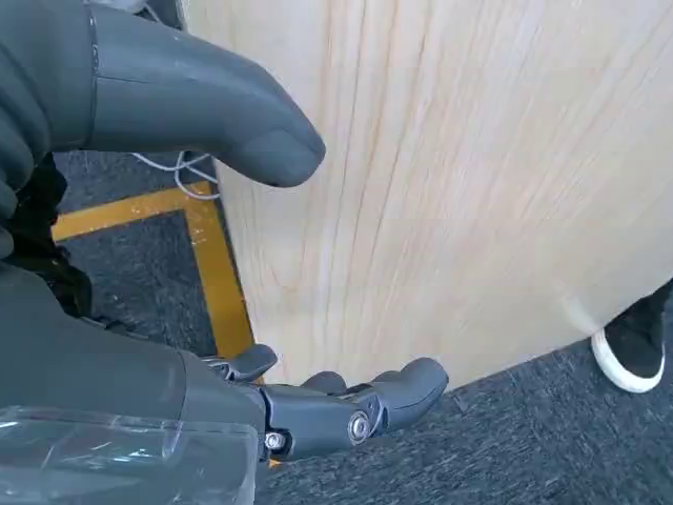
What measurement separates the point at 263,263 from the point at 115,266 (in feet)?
2.098

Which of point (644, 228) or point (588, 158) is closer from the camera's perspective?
point (588, 158)

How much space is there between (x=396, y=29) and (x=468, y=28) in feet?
0.104

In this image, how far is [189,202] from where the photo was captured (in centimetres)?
87.7

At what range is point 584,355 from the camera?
31.03 inches

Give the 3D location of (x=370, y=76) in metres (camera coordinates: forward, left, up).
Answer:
(0.174, -0.013, 0.067)

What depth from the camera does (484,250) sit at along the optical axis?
1.130 feet

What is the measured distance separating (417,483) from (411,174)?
566 mm

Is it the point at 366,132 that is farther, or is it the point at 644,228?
the point at 644,228

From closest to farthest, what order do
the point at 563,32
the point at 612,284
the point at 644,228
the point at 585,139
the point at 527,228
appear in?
the point at 563,32, the point at 585,139, the point at 527,228, the point at 644,228, the point at 612,284

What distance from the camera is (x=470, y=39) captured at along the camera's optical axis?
179mm

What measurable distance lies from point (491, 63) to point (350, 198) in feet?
0.285

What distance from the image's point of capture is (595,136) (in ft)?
0.900

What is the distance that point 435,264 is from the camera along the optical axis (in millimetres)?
332

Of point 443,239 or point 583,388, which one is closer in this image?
point 443,239

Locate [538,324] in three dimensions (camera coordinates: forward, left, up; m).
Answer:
(0.597, -0.264, -0.094)

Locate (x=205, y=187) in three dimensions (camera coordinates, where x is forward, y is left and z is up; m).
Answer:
(0.900, 0.261, 0.129)

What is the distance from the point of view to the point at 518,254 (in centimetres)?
37.6

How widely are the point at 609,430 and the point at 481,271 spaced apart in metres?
0.534

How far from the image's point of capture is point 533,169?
278 millimetres

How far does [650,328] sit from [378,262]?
693 millimetres

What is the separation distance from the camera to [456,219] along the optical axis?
11.44 inches

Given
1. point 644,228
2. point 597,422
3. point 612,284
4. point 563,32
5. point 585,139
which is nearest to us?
point 563,32
